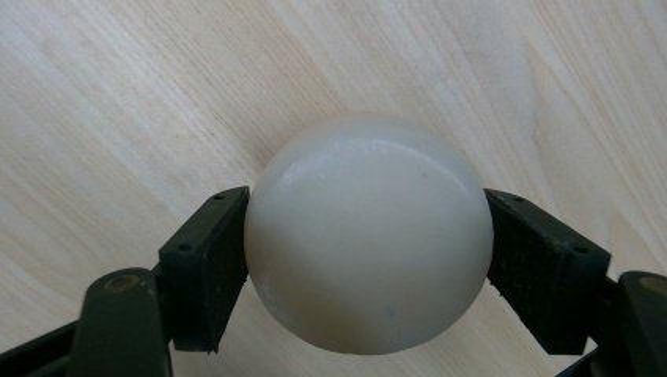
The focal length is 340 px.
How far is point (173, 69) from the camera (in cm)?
12.4
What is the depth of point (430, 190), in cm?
7.4
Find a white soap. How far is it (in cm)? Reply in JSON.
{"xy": [368, 226], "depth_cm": 7.4}
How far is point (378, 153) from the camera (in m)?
0.072
